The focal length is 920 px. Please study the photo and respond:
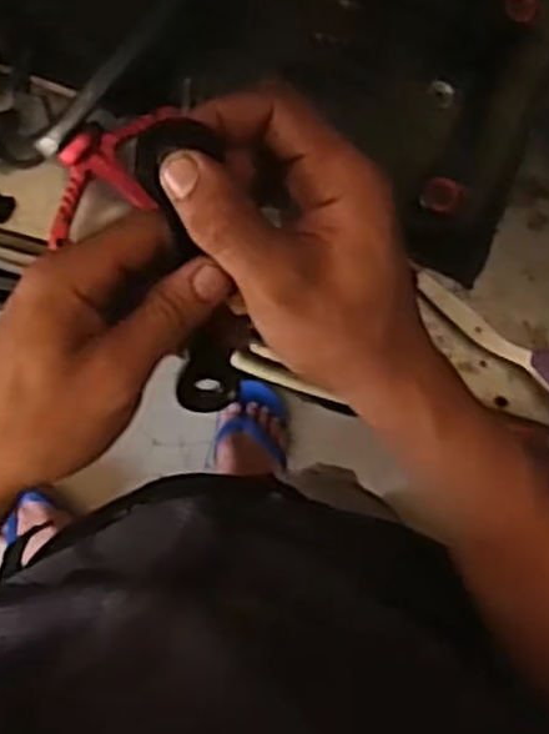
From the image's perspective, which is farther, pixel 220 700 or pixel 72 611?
pixel 72 611

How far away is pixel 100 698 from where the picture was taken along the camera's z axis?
1.233 ft

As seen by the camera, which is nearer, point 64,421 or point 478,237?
point 64,421

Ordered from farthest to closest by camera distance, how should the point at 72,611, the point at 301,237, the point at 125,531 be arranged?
the point at 125,531 > the point at 72,611 > the point at 301,237

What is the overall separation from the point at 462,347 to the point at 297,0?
24.3cm

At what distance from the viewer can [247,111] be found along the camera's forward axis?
329mm

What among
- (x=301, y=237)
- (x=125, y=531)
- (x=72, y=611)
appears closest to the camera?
(x=301, y=237)

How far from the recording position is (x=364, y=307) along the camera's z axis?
1.105 feet

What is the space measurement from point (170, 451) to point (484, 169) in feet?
3.032

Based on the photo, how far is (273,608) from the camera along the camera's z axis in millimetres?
427

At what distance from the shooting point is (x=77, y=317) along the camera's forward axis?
1.150 ft

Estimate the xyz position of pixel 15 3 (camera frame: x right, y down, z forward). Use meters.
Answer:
(-0.152, -0.214, 0.523)

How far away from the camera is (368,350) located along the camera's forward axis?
34.3cm

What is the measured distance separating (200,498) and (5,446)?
0.221 metres

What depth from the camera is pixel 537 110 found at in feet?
1.919

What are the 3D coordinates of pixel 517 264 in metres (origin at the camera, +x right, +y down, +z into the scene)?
(0.158, -0.068, 0.590)

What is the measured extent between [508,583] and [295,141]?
19.9 centimetres

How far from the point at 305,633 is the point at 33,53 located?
356 mm

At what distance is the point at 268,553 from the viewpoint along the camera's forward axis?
1.628ft

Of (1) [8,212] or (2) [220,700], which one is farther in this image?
(1) [8,212]

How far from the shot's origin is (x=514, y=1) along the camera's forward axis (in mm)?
572

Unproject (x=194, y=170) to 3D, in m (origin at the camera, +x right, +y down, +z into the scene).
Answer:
(-0.029, -0.071, 0.322)

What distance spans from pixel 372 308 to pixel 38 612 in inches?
10.61
